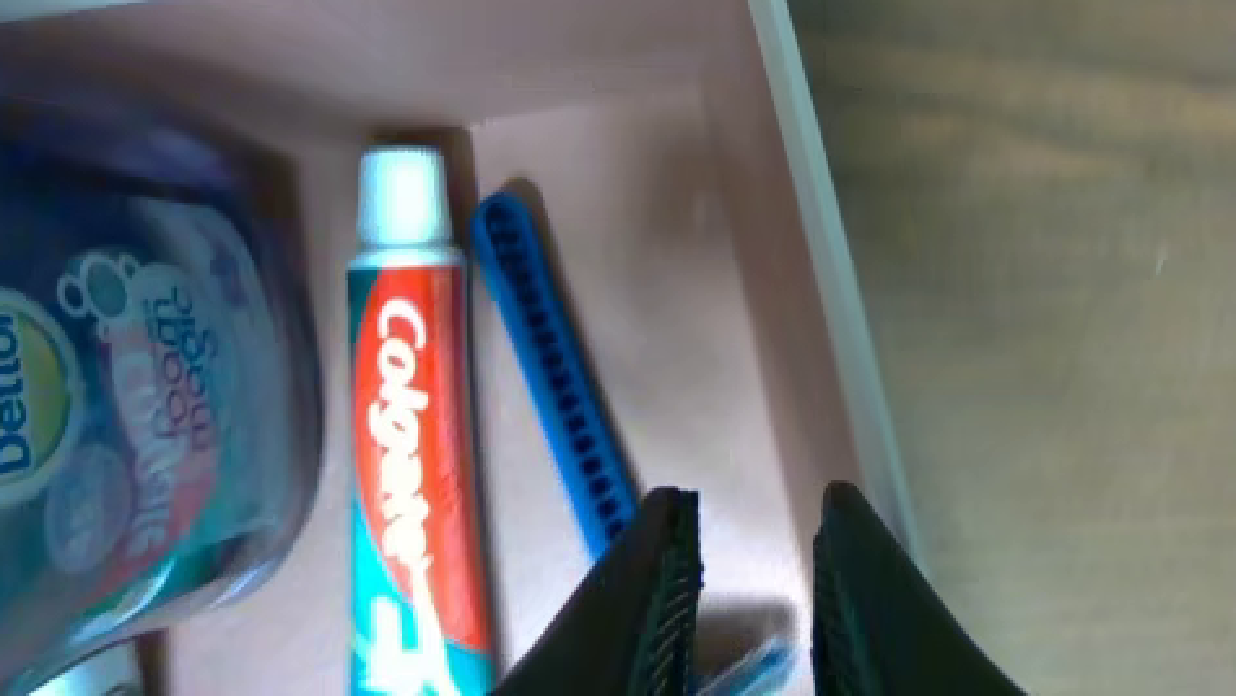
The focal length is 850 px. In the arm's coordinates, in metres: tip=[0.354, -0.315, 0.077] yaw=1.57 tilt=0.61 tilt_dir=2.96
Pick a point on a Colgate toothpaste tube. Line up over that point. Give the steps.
Colgate toothpaste tube: at (421, 653)
Where the gripper would land: (679, 447)
Error right in the image ≈ -0.047 m
Error up in the image ≈ -0.035 m
Image right, in the arm's axes = (cos(yaw), sin(yaw)) = (cos(1.57), sin(1.57)) = (0.001, 1.000)
Image up, in the arm's axes = (-sin(yaw), cos(yaw)) = (-1.000, 0.001)
Move = error right · image right + error up · image up = -0.047 · (0.001, 1.000) + (-0.035) · (-1.000, 0.001) = (0.035, -0.047) m
New position = tip + move = (0.354, -0.315) + (0.035, -0.047) = (0.389, -0.362) m
Distance to move = √(0.035² + (-0.047)²) = 0.059 m
Lined up already (within 0.02 m)? 0.059 ≥ 0.02, so no
